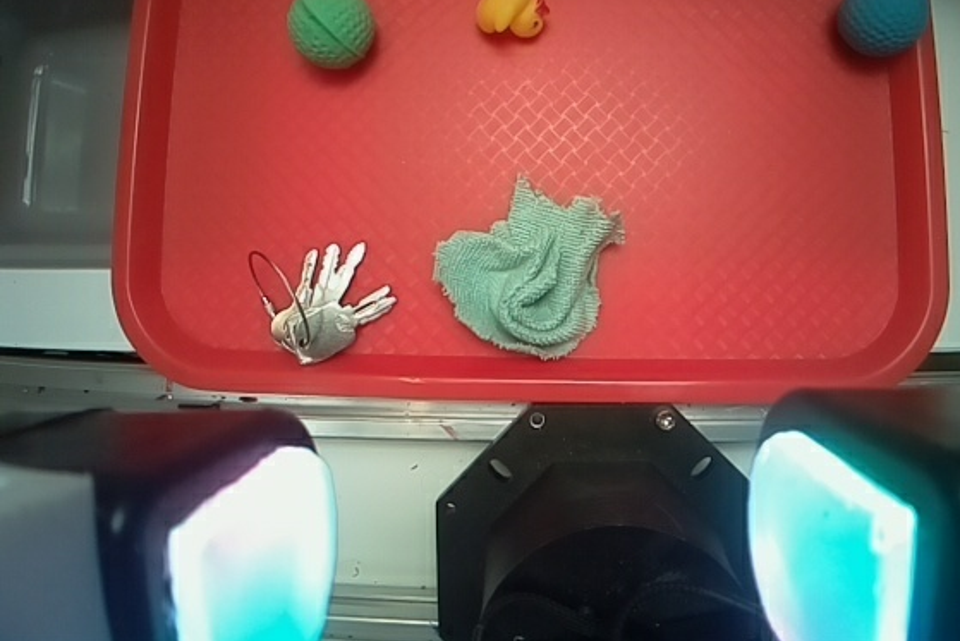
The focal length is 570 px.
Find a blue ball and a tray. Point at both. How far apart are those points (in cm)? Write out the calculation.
Blue ball: at (883, 12), depth ≈ 25.6 cm
Tray: at (155, 164), depth ≈ 28.1 cm
Difference in the image plane ≈ 36.4 cm
Depth difference = 28.1 - 25.6 = 2.5 cm
Total distance = √(difference in the image plane² + depth difference²) = √(36.4² + 2.5²) = 36.5 cm
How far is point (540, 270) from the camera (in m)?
0.264
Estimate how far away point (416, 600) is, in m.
0.272
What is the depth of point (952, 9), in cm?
29.4
